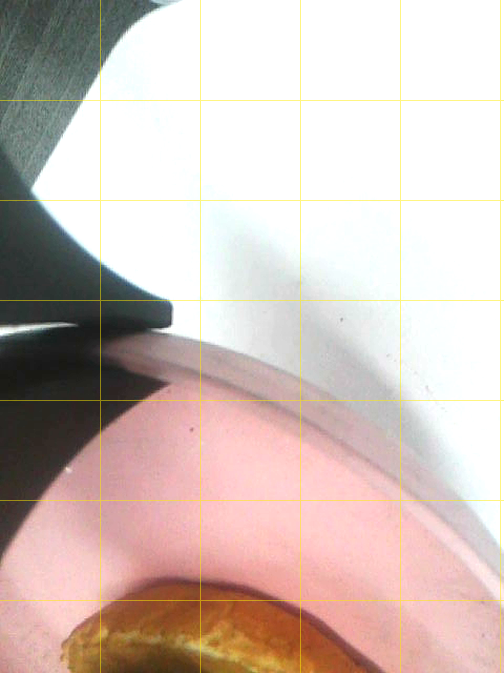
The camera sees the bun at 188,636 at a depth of 6.0 inches.
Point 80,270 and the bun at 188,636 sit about 4.8 inches from each other.
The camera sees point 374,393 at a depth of 9.3 inches.
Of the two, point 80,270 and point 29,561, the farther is point 29,561.
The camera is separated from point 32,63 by 37.5 inches.
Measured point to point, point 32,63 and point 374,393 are 39.5 inches apart.
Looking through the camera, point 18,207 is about 2.4 inches away.
